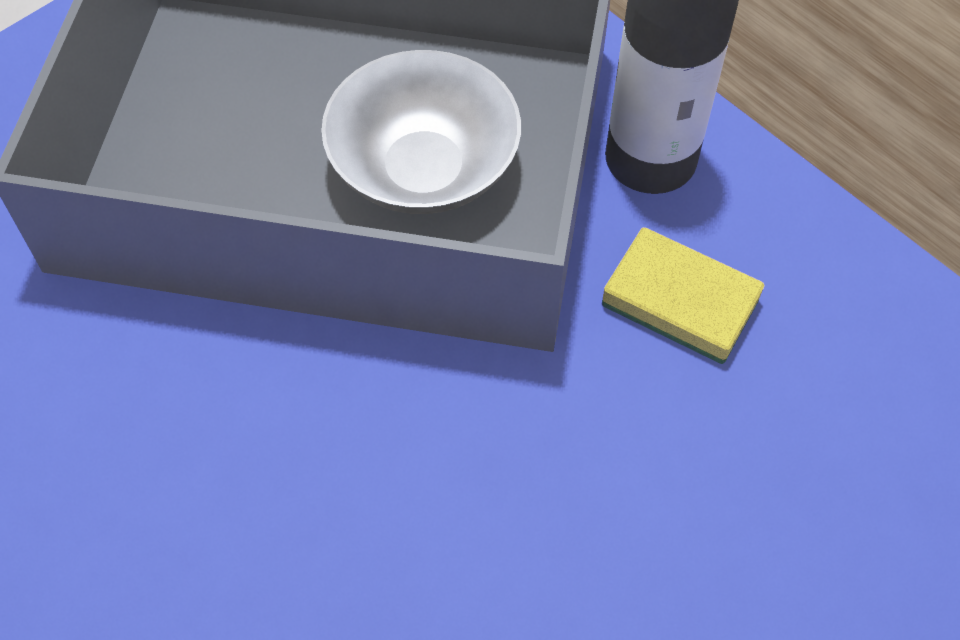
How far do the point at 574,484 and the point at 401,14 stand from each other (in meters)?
0.446

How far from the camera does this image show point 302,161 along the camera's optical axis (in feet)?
3.344

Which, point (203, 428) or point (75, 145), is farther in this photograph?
point (75, 145)

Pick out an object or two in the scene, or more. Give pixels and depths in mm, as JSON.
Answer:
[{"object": "sponge", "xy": [682, 295], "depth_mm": 931}]

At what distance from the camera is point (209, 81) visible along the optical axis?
106.1cm

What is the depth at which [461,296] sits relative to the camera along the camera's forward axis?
34.98 inches

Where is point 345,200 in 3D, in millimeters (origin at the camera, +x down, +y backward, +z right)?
(-96, -1000, -108)

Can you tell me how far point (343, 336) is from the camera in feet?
3.087

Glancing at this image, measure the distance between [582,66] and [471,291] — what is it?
0.952 ft

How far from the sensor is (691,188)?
3.317 ft

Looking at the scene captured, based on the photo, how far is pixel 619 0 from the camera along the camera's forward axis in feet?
5.249

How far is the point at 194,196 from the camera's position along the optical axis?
1001mm

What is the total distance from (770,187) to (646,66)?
0.185 metres

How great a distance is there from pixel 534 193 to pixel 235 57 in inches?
11.47

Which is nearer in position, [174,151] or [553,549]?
[553,549]

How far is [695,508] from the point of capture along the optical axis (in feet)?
2.865

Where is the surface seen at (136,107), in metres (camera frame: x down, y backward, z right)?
(-0.178, -1.047, -0.288)

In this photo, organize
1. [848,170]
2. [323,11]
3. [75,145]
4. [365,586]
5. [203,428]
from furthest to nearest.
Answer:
[848,170] > [323,11] > [75,145] > [203,428] > [365,586]
